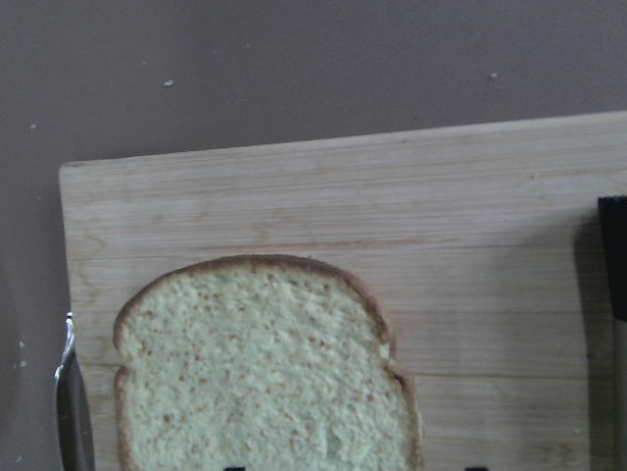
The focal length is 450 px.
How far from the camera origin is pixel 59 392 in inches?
8.53

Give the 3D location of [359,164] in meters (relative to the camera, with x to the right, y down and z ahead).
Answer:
(0.016, -0.026, 0.166)

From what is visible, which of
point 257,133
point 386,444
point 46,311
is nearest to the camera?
point 386,444

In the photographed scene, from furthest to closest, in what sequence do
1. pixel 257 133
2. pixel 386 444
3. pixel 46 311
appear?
pixel 46 311 > pixel 257 133 > pixel 386 444

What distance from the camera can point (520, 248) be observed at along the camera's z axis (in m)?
0.155

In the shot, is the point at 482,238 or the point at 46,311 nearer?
the point at 482,238

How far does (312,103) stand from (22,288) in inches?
6.56

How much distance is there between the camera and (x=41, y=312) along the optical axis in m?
0.218

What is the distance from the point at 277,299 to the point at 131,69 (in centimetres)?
12.7

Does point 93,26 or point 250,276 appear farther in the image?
point 93,26

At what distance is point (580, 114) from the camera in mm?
162

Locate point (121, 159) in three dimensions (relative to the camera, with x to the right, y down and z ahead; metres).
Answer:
(-0.080, -0.031, 0.187)

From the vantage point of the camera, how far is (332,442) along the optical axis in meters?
0.154

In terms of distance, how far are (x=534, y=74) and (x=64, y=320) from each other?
0.750 ft

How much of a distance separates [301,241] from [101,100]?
117mm

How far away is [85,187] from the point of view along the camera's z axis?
19.1cm

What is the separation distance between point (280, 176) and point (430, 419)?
0.105 metres

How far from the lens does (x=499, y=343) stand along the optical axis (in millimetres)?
158

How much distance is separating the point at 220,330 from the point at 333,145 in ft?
0.257

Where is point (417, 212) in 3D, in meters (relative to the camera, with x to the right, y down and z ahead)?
(0.037, -0.008, 0.162)

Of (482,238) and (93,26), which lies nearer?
(482,238)

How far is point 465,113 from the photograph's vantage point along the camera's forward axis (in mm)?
171

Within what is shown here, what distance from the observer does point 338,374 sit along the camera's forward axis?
15.2 centimetres
